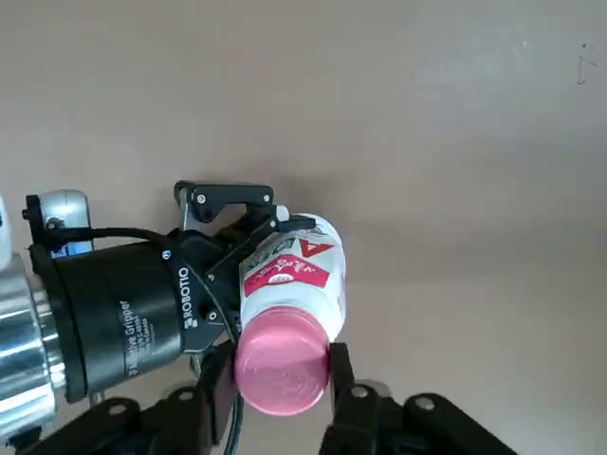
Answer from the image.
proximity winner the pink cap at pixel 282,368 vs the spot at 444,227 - the pink cap at pixel 282,368
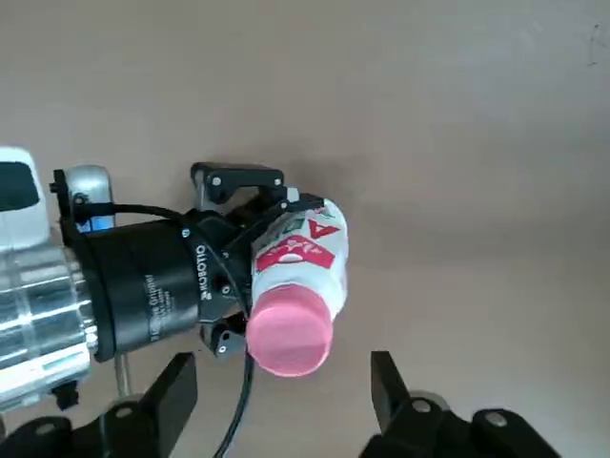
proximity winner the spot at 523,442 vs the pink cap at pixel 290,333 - the spot at 523,442
